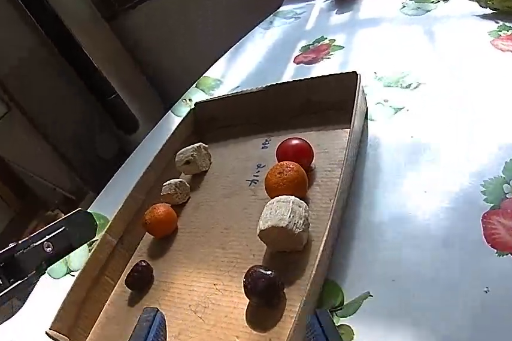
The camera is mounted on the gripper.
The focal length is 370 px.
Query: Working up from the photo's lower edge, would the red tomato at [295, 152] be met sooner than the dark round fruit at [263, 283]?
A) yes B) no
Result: B)
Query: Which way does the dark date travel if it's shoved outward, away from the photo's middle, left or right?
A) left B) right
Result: A)
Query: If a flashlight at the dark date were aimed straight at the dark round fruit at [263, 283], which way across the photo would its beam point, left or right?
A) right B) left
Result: A)
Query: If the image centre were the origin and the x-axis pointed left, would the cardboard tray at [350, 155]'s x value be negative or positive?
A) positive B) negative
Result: B)
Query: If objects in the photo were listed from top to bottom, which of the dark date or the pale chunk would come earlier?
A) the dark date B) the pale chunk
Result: B)
